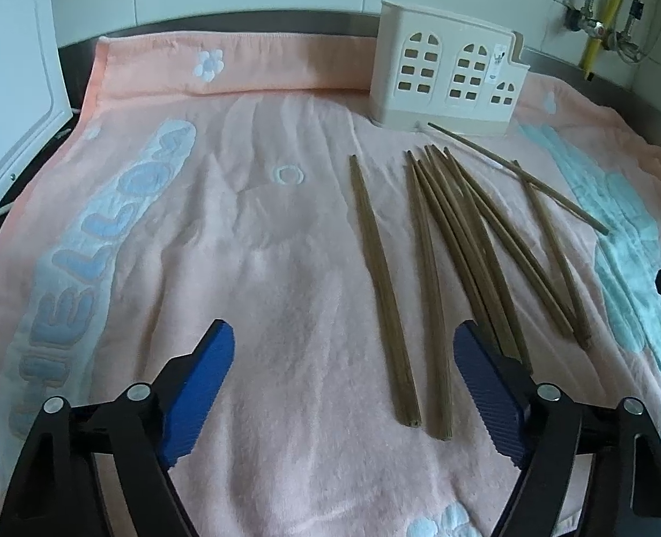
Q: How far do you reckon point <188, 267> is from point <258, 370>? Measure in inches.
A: 3.3 in or so.
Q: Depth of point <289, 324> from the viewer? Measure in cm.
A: Close to 18.3 cm.
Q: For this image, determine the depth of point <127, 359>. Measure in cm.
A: Depth: 15.7 cm.
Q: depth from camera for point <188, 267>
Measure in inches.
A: Roughly 7.9 in from the viewpoint.
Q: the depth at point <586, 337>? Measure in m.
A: Depth: 0.181 m.
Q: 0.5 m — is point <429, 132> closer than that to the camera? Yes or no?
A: Yes
